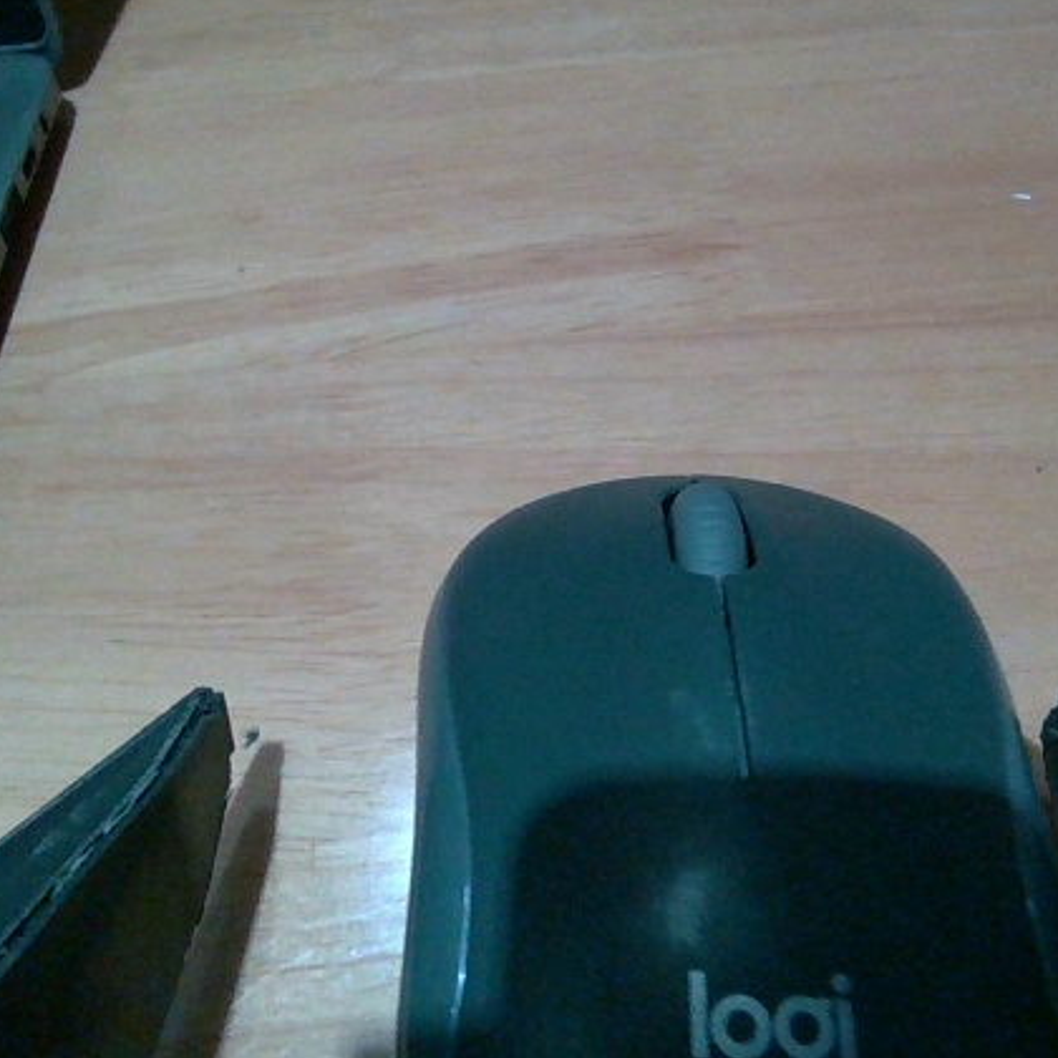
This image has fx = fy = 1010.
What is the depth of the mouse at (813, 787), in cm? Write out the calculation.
Real size: about 5.6 cm
Endpoints: (416, 787), (1036, 787)
Size in pixels = 1036 - 416 = 620 px
Depth = focal length * real size / size in pixels = 1010 * 5.6 / 620 = 9.1 cm
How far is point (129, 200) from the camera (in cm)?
18.5
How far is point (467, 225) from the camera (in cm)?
17.9
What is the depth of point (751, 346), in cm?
15.9
